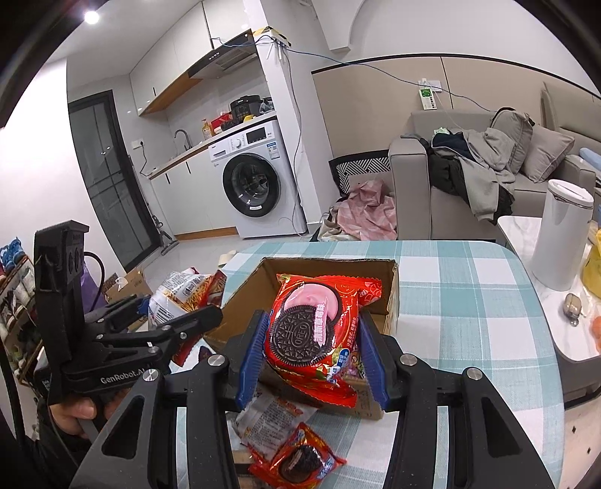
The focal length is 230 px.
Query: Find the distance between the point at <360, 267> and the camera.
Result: 10.9 in.
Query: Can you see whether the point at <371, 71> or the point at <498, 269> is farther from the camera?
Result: The point at <371, 71>.
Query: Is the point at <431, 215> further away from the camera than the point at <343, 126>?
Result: No.
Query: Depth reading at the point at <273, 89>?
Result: 44.8 in.
